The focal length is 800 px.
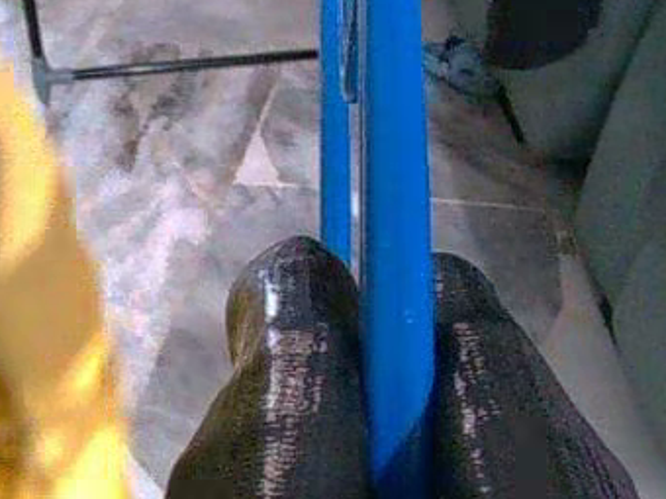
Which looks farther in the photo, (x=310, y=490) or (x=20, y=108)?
(x=20, y=108)

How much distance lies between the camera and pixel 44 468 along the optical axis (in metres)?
0.245

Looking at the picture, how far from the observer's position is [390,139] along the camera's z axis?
7.4 centimetres

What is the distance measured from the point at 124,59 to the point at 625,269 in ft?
2.501

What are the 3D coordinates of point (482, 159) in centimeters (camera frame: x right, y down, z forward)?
(21.8, -13.0, 116.4)

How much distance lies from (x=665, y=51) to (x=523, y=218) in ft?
1.057

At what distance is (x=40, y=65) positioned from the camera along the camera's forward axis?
107.5 cm

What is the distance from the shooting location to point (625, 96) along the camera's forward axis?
91.1 centimetres

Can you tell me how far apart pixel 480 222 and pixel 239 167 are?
33.8 centimetres

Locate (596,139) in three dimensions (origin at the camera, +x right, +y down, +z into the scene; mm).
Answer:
(335, -139, 1021)

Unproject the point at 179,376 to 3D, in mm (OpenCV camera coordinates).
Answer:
(-173, 144, 878)

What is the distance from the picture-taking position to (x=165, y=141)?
1.088 metres

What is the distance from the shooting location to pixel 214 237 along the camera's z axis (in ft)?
3.283

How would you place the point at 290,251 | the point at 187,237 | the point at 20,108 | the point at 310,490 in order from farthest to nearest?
the point at 187,237 → the point at 20,108 → the point at 290,251 → the point at 310,490

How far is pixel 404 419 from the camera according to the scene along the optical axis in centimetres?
6.7

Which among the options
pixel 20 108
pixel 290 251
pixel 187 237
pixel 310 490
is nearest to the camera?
pixel 310 490

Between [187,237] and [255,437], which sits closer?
[255,437]

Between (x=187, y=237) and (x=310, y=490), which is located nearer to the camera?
(x=310, y=490)

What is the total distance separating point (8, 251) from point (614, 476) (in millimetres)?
178

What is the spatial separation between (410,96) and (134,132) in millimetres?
1066

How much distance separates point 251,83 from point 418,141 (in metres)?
1.153

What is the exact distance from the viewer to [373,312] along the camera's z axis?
7.1 centimetres

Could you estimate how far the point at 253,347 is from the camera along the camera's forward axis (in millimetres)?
69
